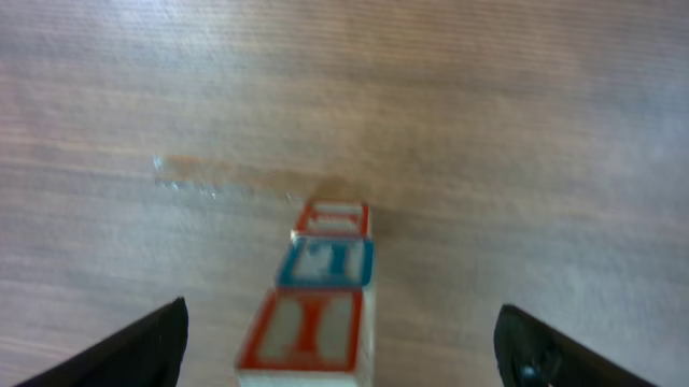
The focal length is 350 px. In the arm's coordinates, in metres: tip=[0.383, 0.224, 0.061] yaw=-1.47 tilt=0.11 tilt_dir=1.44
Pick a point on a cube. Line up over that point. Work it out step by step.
Cube: pixel (328, 218)
Spot straight below the gripper: (340, 320)
Error right in the image: about -0.012 m
Error up in the image: about 0.001 m
Image right, in the arm's axes = (cos(yaw), sin(yaw)) = (cos(-1.47), sin(-1.47)) = (0.101, -0.995)
Image up, in the arm's axes = (-sin(yaw), cos(yaw)) = (0.995, 0.101)
Move = error right * image right + error up * image up = -0.012 * (0.101, -0.995) + 0.001 * (0.995, 0.101) = (0.000, 0.012) m
New position = tip + move = (0.383, 0.224) + (0.000, 0.012) = (0.383, 0.236) m
Length of the move = sqrt(0.000^2 + 0.012^2) = 0.012 m
Lined up before the move (within 0.02 m)? 0.012 < 0.02, so yes
